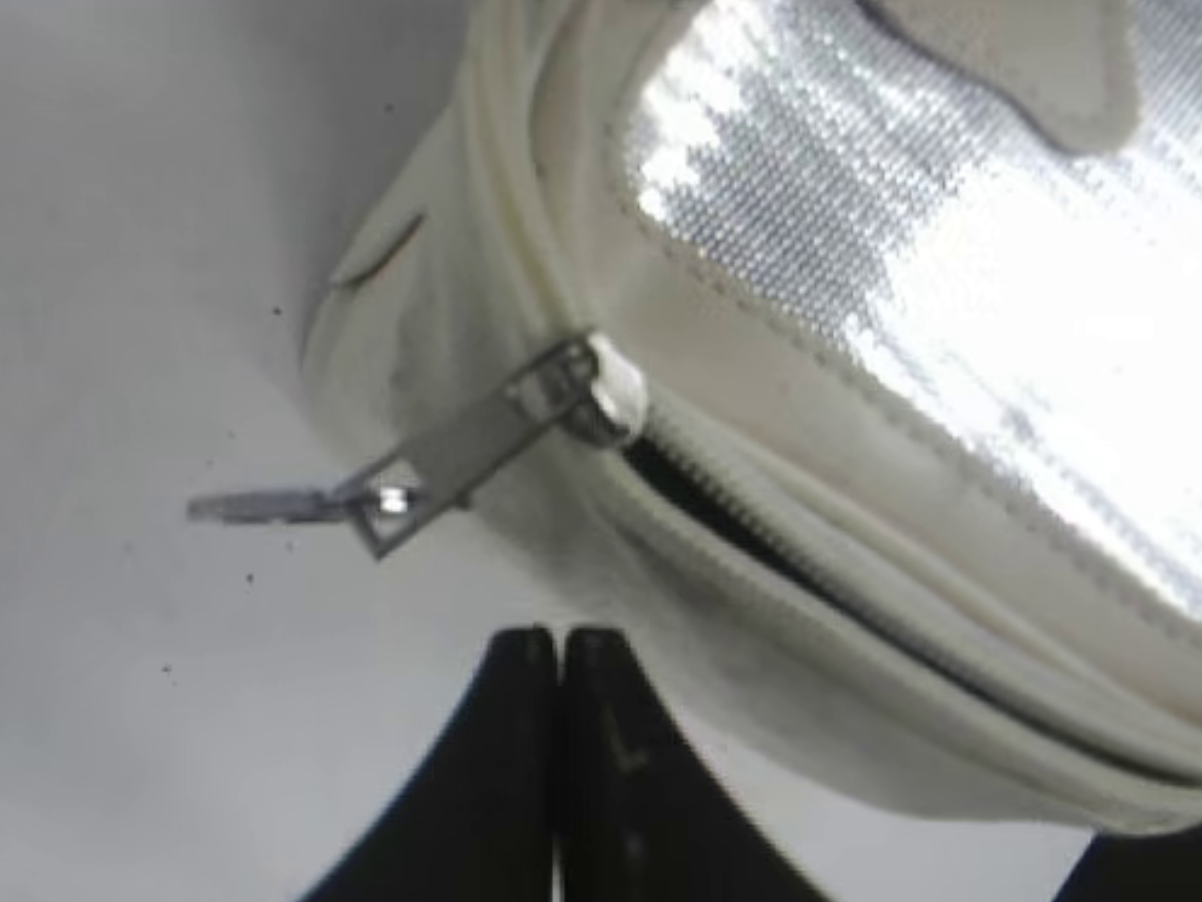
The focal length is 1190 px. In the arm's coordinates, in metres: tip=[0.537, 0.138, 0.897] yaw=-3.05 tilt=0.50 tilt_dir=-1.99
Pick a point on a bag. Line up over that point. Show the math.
Bag: pixel (924, 398)
Where the gripper would land: (382, 601)
Gap right in the image ≈ 0.042 m
Gap up in the image ≈ 0.036 m
Image right, in the arm's axes = (cos(yaw), sin(yaw)) = (cos(-3.05), sin(-3.05)) = (-0.996, -0.091)
Image up, in the arm's axes = (-sin(yaw), cos(yaw)) = (0.091, -0.996)
Move = gap right × image right + gap up × image up = 0.042 × (-0.996, -0.091) + 0.036 × (0.091, -0.996) = (-0.039, -0.040) m
New position = tip + move = (0.537, 0.138) + (-0.039, -0.040) = (0.498, 0.098) m
Length of the move = √((-0.039)² + (-0.040)²) = 0.056 m
Lined up already (within 0.02 m)? 0.056 ≥ 0.02, so no
